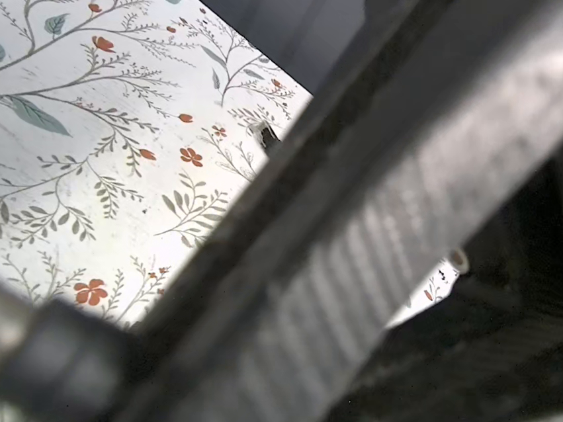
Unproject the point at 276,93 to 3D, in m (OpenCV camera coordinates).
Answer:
(0.001, -0.110, 0.473)

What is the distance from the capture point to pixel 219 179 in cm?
34.8

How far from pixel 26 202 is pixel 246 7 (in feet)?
1.186

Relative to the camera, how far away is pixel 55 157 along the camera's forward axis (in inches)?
11.37

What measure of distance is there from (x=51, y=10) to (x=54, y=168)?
5.67 inches

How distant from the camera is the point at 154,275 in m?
0.269

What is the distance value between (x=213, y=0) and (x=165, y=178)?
0.304 m

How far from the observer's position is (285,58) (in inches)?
21.82

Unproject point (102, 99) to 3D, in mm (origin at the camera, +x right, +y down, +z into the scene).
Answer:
(-113, -68, 338)

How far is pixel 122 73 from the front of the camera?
36.7 centimetres

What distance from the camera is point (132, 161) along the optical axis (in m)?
0.316

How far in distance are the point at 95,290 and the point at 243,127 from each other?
0.196 m

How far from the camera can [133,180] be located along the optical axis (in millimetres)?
306

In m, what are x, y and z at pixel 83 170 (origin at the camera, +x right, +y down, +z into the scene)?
(-0.109, -0.021, 0.292)

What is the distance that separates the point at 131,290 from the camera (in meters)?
0.256

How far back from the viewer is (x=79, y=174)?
289 millimetres

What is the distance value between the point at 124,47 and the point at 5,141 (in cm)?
14.0
